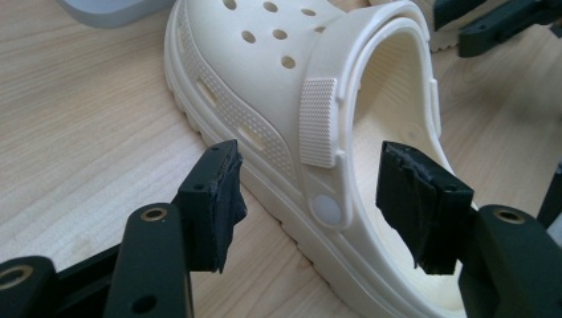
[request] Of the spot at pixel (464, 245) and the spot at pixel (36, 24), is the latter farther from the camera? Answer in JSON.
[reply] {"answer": true}
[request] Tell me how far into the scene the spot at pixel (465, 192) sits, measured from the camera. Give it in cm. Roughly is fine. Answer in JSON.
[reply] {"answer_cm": 7}
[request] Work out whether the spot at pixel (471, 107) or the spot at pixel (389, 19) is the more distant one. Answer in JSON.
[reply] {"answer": "spot at pixel (471, 107)"}
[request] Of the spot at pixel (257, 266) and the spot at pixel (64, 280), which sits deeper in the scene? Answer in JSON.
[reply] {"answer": "spot at pixel (257, 266)"}
